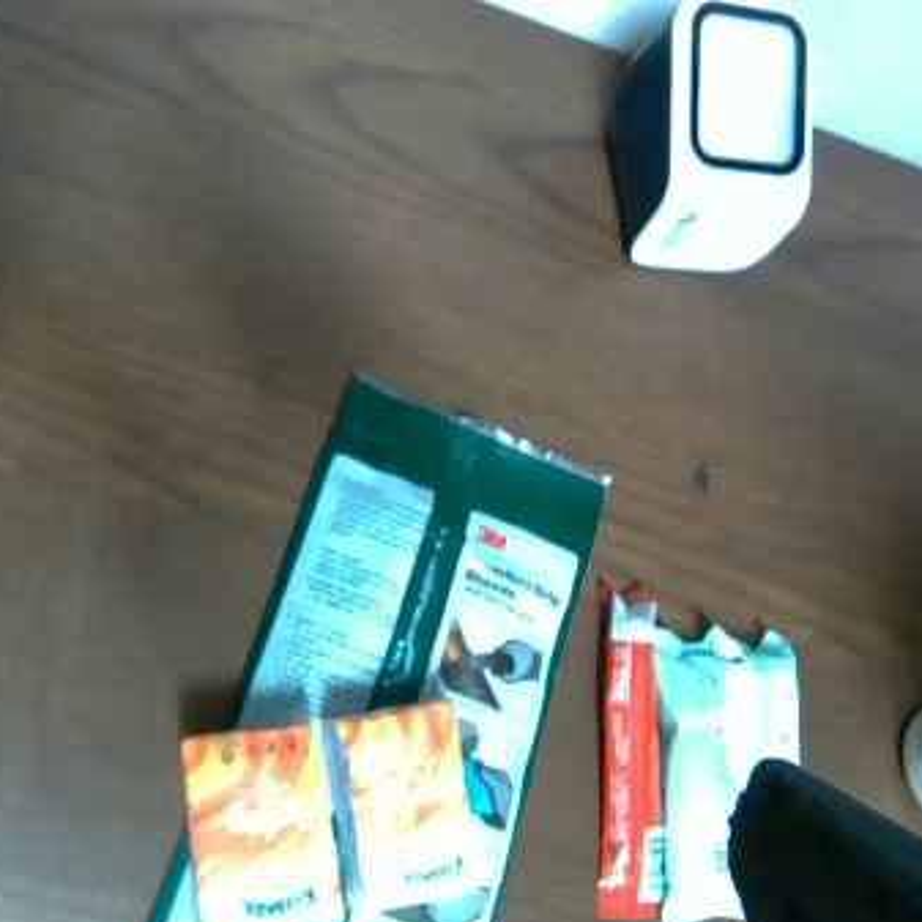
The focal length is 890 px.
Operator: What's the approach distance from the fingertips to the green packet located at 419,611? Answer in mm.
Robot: 267 mm.
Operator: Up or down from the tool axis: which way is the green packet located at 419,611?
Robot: Down.
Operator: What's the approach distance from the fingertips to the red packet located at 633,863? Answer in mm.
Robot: 212 mm.
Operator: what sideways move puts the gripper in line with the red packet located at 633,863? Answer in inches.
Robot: Right: 5.2 in.
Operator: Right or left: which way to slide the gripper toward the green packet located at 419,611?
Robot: Right.
